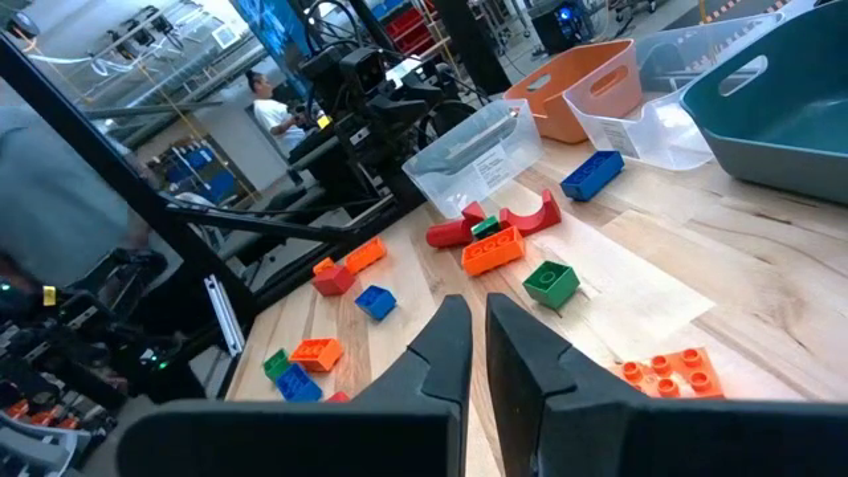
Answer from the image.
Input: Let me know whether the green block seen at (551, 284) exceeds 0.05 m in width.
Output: no
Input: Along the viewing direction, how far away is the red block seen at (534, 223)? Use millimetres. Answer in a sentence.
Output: Seen from the camera, the red block seen at (534, 223) lies at a depth of 453 mm.
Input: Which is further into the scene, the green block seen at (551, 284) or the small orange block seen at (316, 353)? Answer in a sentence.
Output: Ranking the green block seen at (551, 284) and the small orange block seen at (316, 353) by depth, the farther comes out as the small orange block.
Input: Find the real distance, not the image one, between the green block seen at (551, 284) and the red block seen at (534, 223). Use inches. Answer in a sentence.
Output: The segment joining the green block seen at (551, 284) and the red block seen at (534, 223) has a length of 4.5 in.
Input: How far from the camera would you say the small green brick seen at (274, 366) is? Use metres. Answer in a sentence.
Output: Looking through the camera, the small green brick seen at (274, 366) is about 0.478 m away.
